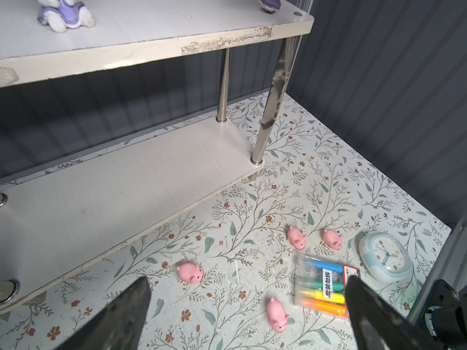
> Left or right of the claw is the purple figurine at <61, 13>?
left
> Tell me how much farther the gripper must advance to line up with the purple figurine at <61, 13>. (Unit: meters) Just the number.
0.117
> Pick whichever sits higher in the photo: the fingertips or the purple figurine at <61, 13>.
the purple figurine at <61, 13>
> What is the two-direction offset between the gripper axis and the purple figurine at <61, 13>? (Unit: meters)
0.133 left, 0.122 up
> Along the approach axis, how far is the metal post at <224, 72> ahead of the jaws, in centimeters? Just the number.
42.6
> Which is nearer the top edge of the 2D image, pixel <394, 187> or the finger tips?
pixel <394, 187>
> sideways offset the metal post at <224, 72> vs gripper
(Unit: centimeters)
4.4 left
